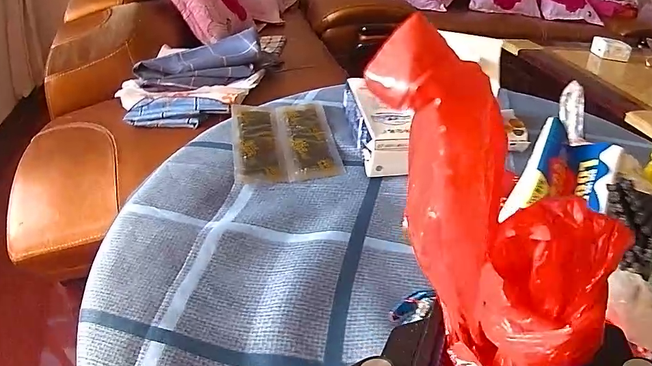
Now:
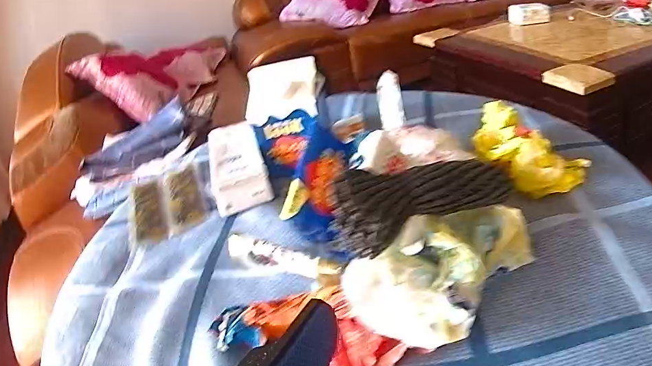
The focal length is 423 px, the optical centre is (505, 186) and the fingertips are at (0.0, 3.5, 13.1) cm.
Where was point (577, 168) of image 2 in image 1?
out of view
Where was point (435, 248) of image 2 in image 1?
out of view
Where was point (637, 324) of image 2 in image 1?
out of view
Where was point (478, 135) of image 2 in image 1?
[648, 169]
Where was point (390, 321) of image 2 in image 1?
out of view
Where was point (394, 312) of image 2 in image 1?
out of view
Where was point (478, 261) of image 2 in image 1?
out of view
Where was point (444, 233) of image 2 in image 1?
out of view
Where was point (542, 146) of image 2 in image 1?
out of view
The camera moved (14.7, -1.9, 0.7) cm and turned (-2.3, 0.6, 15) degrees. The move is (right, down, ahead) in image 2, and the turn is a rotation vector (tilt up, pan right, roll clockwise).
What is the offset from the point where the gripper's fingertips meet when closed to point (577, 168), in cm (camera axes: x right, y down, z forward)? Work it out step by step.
Same point in image 1: out of view, so can't triangulate
Depth by eye ≈ 34.4 cm
Right of the camera = (x - centre x) × depth / focal length = (577 - 505) × 34.4 / 423 = 5.9 cm
Down from the camera = (y - centre y) × depth / focal length = (168 - 186) × 34.4 / 423 = -1.5 cm
From the fingertips = (right, down, depth) - fingertips = (5.9, -1.5, 34.4) - (0.0, 3.5, 13.1) = (5.9, -5.0, 21.3) cm
Would closing now pinch that exact spot? no
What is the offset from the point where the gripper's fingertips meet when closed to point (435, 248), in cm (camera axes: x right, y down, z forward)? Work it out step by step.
Same point in image 1: out of view, so can't triangulate
Depth by eye ≈ 23.8 cm
Right of the camera = (x - centre x) × depth / focal length = (435 - 505) × 23.8 / 423 = -3.9 cm
Down from the camera = (y - centre y) × depth / focal length = (248 - 186) × 23.8 / 423 = 3.5 cm
From the fingertips = (right, down, depth) - fingertips = (-3.9, 3.5, 23.8) - (0.0, 3.5, 13.1) = (-3.9, 0.0, 10.7) cm
Would closing now pinch that exact spot? no
